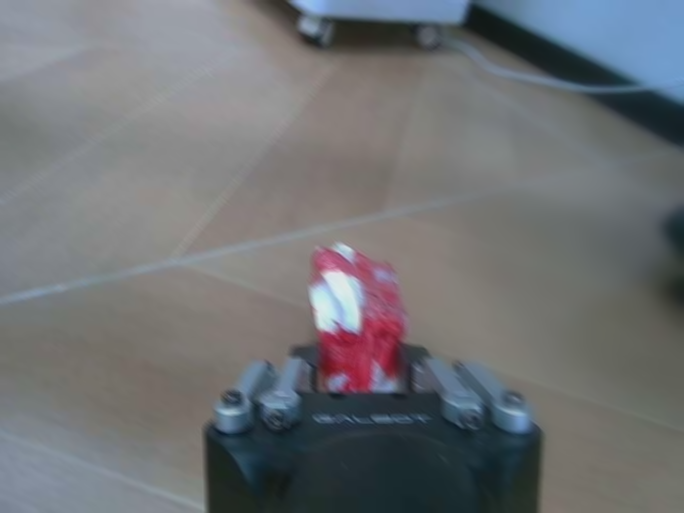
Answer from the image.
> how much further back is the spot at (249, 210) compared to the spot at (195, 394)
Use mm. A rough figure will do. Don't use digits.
One hundred twenty-seven millimetres.
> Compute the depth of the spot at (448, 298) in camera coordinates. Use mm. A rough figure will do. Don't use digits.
Three hundred thirty-six millimetres.
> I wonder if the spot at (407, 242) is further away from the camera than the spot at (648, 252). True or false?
False.
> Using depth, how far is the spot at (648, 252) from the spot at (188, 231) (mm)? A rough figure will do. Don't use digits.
Four hundred sixty-six millimetres.
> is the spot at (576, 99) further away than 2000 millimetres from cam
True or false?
False.
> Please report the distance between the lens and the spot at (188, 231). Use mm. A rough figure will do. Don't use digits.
Three hundred thirty-one millimetres.
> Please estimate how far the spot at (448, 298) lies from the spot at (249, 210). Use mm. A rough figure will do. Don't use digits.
One hundred eighty-four millimetres.
